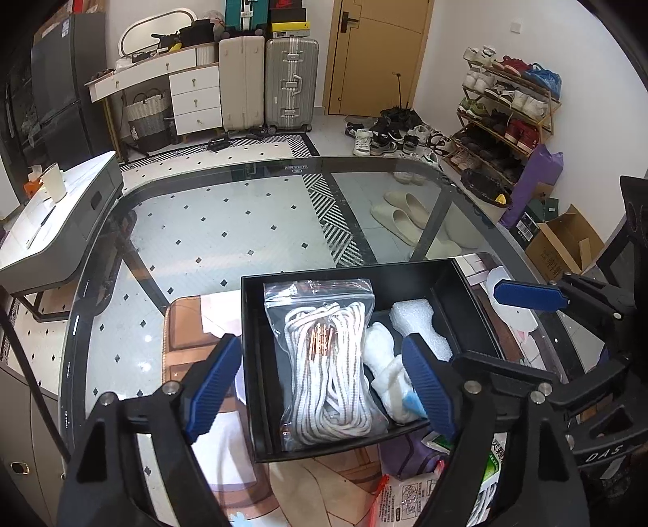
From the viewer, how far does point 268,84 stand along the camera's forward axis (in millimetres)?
1278

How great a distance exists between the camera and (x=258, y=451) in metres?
0.098

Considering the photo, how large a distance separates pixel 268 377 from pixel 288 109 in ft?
5.761

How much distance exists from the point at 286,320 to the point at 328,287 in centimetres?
4.0

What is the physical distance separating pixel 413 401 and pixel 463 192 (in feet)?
1.490

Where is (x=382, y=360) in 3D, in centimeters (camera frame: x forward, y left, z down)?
(19.0, -4.9, 7.4)

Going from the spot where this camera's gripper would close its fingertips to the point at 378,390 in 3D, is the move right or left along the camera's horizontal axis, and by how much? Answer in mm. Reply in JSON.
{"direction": "right", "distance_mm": 44}

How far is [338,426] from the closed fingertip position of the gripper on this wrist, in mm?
69

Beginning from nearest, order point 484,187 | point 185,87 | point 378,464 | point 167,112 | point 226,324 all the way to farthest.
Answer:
point 378,464 → point 226,324 → point 484,187 → point 185,87 → point 167,112

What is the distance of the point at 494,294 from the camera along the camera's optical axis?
156 millimetres

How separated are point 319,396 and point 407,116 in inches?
93.44

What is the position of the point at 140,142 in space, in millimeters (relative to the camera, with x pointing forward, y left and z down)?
(1336, 1393, -975)

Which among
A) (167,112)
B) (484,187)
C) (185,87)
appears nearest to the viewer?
(484,187)

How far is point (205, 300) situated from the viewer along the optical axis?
0.761 ft

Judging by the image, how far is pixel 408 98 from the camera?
1.941 metres

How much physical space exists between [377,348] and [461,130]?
1.914m

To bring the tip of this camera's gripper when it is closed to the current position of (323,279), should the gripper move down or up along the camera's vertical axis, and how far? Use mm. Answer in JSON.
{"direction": "up", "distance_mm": 27}

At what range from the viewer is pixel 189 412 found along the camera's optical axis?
6.0cm

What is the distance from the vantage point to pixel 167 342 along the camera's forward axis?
0.196 metres

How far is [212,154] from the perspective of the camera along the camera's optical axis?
1333mm

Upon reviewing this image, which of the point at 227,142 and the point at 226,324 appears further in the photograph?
the point at 227,142

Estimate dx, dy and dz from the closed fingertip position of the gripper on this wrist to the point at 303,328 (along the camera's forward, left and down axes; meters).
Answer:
(0.031, 0.012, 0.004)

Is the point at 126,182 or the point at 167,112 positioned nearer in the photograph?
the point at 126,182

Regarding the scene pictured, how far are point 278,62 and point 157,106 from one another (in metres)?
0.891

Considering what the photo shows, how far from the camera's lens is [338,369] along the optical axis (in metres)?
0.153

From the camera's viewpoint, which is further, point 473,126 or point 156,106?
point 473,126

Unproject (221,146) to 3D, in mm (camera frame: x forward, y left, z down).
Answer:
(1392, 664, -805)
